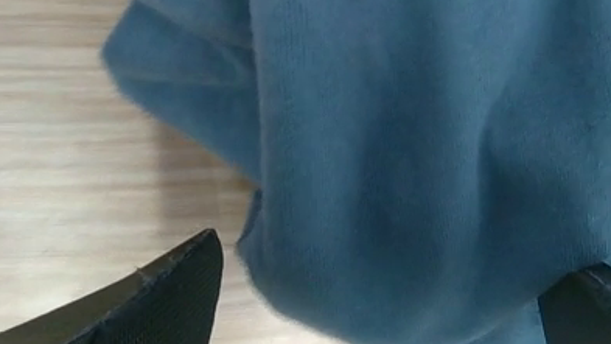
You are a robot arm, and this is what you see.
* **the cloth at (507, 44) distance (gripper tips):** 5.9 centimeters
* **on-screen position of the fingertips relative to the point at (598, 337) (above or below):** above
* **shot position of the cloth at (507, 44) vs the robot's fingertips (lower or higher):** higher
